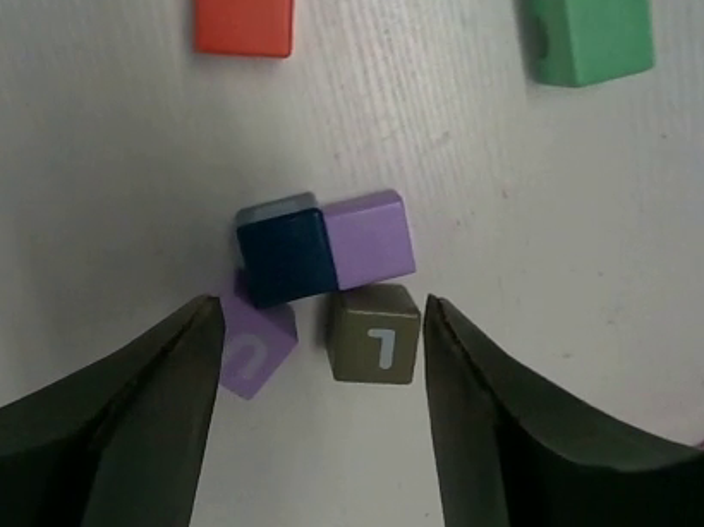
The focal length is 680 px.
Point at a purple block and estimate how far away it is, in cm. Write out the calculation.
Position in the image: (368, 227)
Opposite edges: (361, 197), (378, 280)
Apparent size = √((378 - 361)² + (280 - 197)²) = 85 px
Real size ≈ 3.1 cm
Depth = focal length × real size / apparent size = 680 × 3.1 / 85 = 24.8 cm
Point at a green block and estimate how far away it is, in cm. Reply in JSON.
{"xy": [588, 9], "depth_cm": 21.7}
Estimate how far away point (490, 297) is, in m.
0.271
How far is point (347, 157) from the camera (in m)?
0.249
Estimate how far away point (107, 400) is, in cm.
8.7
